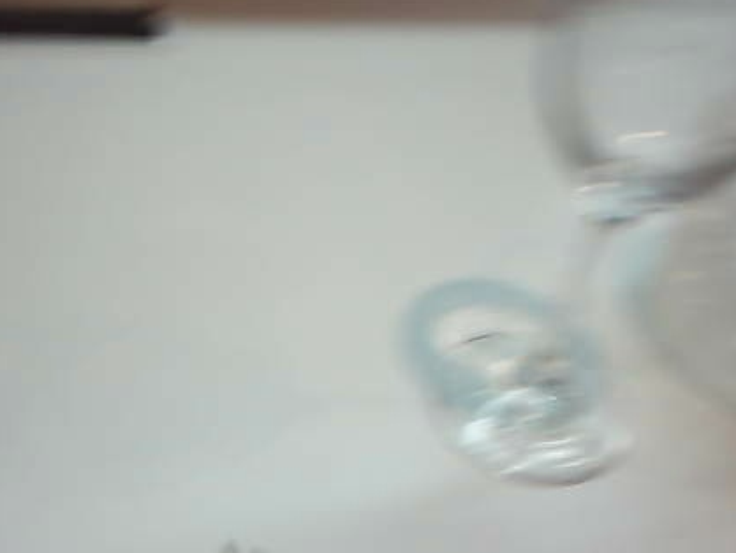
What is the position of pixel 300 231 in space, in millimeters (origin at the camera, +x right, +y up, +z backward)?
(-32, 21, -378)

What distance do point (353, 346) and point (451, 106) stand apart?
23.4 centimetres

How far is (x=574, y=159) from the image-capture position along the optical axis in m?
0.23

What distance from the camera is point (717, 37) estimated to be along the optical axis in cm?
20.2

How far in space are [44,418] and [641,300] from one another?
259 millimetres

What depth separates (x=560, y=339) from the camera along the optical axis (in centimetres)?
34.4

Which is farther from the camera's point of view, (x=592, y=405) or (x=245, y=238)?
(x=245, y=238)

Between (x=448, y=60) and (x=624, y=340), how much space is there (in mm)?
280

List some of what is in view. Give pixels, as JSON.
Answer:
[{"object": "glass", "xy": [655, 113]}]

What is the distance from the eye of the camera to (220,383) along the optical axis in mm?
296

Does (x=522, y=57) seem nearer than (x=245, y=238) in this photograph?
No

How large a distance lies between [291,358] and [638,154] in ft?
0.50

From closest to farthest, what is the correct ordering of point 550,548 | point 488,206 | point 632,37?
point 632,37 < point 550,548 < point 488,206

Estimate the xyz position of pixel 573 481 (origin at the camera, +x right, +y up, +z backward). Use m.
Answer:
(0.071, -0.071, -0.284)

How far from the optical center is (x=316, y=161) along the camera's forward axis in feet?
1.41

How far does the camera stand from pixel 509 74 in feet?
1.82

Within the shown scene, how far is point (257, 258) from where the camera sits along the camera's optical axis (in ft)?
1.17

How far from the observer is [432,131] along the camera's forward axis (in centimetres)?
47.5
